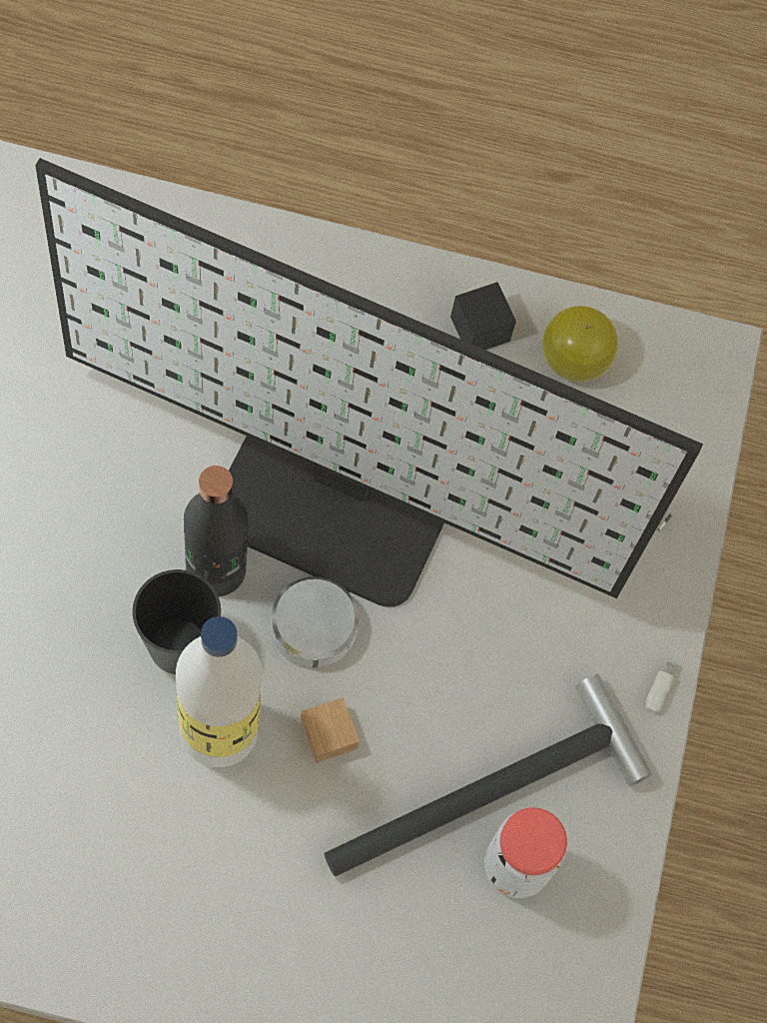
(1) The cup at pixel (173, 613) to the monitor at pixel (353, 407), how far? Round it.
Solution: 0.3 metres.
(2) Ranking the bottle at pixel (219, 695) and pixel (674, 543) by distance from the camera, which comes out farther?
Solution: Pixel (674, 543).
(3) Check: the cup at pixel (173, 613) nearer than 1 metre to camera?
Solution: No.
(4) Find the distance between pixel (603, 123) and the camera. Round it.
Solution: 3.1 metres.
